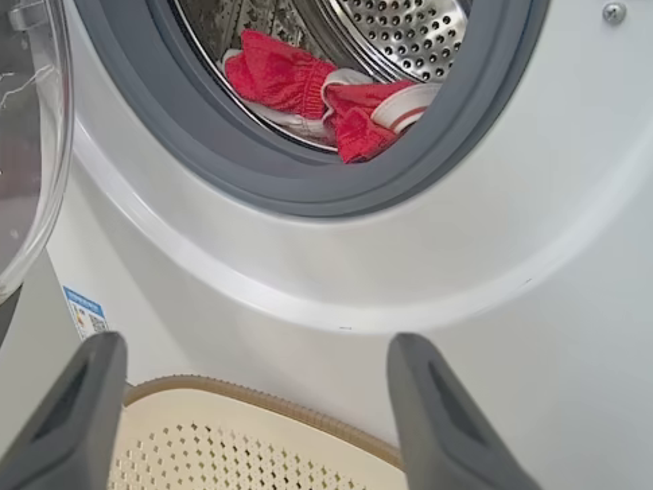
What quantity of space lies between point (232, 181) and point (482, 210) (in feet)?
0.557

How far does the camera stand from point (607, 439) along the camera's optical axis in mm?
351

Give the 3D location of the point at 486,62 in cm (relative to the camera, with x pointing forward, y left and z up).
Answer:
(30.0, -6.9, 8.0)

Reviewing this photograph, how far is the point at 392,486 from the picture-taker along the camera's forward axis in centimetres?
44.9

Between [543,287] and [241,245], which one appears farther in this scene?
[241,245]

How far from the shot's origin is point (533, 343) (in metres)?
0.344

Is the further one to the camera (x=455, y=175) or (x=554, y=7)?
(x=455, y=175)

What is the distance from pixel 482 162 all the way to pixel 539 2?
0.259ft

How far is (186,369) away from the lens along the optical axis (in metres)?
0.563

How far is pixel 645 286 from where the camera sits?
298 mm

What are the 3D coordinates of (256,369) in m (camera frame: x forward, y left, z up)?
(0.502, 0.054, -0.095)

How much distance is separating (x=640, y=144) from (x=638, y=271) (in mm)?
54

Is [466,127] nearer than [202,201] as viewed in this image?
Yes

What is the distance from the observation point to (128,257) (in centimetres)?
52.0

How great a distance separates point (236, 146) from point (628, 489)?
302mm

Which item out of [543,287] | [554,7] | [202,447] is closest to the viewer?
[554,7]

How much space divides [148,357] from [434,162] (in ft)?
1.177

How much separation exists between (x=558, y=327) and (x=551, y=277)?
0.028 m

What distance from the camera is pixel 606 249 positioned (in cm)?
29.8

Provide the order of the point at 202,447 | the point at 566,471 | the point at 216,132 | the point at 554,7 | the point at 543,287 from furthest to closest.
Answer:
the point at 202,447, the point at 216,132, the point at 566,471, the point at 543,287, the point at 554,7

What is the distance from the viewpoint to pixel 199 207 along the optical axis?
467 millimetres

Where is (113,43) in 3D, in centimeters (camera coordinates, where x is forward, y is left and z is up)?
(43.3, 14.5, 13.8)

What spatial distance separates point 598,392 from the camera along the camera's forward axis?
1.114 feet
